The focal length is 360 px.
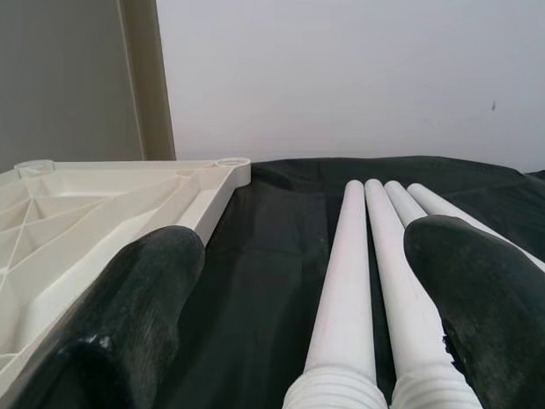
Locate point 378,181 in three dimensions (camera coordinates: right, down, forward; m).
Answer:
(0.145, -0.032, 0.488)

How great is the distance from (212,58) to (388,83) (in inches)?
11.74

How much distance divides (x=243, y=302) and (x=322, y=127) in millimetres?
417

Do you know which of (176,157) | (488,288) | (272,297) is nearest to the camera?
(488,288)

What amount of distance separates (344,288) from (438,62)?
487mm

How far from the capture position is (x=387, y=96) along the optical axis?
23.25 inches

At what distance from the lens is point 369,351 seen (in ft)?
0.602

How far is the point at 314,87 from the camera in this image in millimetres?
598

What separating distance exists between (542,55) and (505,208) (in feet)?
0.935

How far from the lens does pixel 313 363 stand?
0.176m

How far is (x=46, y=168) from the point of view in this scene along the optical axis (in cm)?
57.2

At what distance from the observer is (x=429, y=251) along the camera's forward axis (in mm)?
89

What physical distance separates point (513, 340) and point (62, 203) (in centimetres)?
49.1

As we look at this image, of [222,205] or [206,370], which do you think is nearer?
[206,370]

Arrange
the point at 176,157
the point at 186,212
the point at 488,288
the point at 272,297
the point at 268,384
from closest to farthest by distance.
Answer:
the point at 488,288 → the point at 268,384 → the point at 272,297 → the point at 186,212 → the point at 176,157

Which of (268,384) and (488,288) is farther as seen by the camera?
(268,384)

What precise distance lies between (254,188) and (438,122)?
333 millimetres

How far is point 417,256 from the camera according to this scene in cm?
9.5

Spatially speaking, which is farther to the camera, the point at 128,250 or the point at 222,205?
the point at 222,205

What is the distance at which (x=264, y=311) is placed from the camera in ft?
0.852

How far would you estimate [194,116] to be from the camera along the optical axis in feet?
2.101

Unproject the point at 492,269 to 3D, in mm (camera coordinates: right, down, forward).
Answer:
(42, 12, 68)

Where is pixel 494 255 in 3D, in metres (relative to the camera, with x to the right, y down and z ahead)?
(0.044, 0.010, 0.070)
